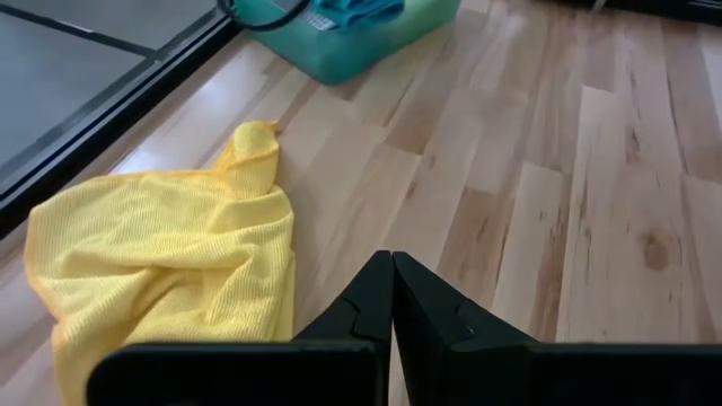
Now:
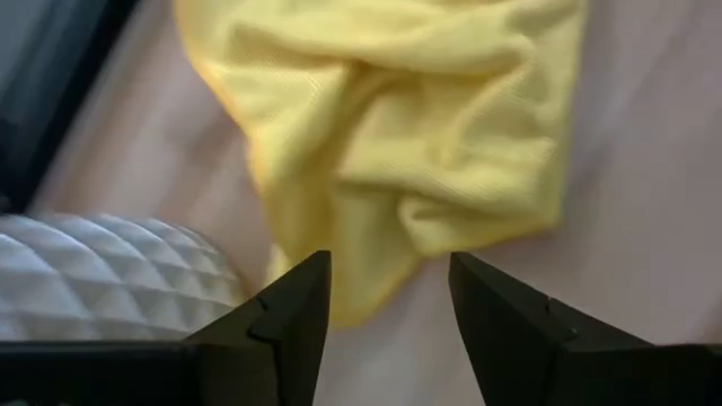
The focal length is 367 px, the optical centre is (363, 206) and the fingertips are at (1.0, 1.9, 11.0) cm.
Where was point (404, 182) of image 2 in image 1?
[175, 335]
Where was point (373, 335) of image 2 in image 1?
out of view
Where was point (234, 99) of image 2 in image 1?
[57, 300]
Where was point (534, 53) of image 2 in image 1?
[258, 251]
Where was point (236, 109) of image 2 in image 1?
[57, 307]
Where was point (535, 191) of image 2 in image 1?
[262, 328]
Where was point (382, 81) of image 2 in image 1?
[176, 278]
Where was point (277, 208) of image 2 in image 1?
[70, 367]
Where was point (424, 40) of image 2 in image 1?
[195, 249]
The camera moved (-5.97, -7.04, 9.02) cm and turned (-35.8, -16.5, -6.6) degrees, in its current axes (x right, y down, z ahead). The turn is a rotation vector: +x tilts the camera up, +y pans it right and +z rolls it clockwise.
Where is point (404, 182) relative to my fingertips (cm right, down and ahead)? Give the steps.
In image 1: (175, 335)
Lens distortion: small
Corrected for the turn = (175, 335) rotated by (35.8, 16.5, 6.6) degrees = (298, 81)
Disparity in x = 298 - 404 = -106 px
Pixels from centre = 298 - 363 = -65 px
Depth = (focal length × move right - pixels from centre × move ahead) / disparity = (367 × (-5.97) - (-65) × 9.02) / (-106) = (-2190.99 - (-586.3)) / (-106) = -1604.69 / (-106) = 15.1 cm
Right of the camera = (x - centre x) × depth / focal length = (404 - 363) × 15.1 / 367 = 1.7 cm
Down from the camera = (y - centre y) × depth / focal length = (182 - 206) × 15.1 / 367 = -1.0 cm
Offset = (right, down, depth) - fingertips = (1.7, -1.0, 15.1) - (1.0, 1.9, 11.0) = (0.7, -2.9, 4.1) cm
Is that point where the fingertips would close? no
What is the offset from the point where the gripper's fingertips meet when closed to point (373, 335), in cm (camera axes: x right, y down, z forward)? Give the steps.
In image 1: out of view, so can't triangulate
Estimated depth ≈ 18.4 cm
Right of the camera = (x - centre x) × depth / focal length = (373 - 363) × 18.4 / 367 = 0.5 cm
Down from the camera = (y - centre y) × depth / focal length = (335 - 206) × 18.4 / 367 = 6.5 cm
Offset = (right, down, depth) - fingertips = (0.5, 6.5, 18.4) - (1.0, 1.9, 11.0) = (-0.5, 4.6, 7.4) cm
Is that point where the fingertips would close? no
